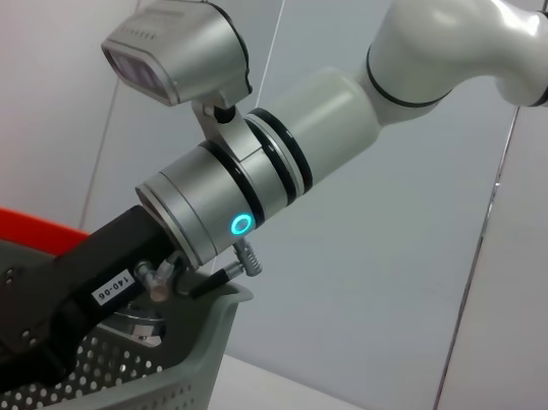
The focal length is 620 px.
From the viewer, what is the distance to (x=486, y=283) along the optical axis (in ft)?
2.969

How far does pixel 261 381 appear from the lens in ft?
2.970

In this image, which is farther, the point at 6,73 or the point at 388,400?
the point at 388,400

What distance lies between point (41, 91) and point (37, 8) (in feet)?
0.237

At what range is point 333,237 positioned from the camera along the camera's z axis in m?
0.982

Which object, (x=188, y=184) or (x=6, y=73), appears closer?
(x=188, y=184)

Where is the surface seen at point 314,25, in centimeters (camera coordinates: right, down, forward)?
(6.6, -29.4, 101.9)

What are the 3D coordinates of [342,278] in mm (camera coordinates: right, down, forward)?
(107, 114, 971)

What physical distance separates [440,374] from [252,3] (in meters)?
0.614

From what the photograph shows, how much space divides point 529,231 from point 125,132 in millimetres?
571

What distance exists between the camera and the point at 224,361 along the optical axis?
958 millimetres

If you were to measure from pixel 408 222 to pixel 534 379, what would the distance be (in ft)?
0.894

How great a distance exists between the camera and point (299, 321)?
98.2 cm

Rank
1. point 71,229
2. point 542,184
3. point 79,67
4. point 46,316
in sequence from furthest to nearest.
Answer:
1. point 542,184
2. point 79,67
3. point 71,229
4. point 46,316

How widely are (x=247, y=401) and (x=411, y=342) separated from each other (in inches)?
10.73

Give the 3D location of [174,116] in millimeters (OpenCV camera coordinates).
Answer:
(-128, -115, 798)

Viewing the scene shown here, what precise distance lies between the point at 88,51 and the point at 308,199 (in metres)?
0.480

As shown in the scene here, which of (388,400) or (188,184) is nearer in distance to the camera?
(188,184)

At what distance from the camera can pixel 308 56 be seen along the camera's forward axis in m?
1.020

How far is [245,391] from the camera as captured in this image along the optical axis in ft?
2.768

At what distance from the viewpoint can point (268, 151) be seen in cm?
34.8

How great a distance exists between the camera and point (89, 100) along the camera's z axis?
630 mm

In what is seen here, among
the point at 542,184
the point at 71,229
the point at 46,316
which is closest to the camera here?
the point at 46,316
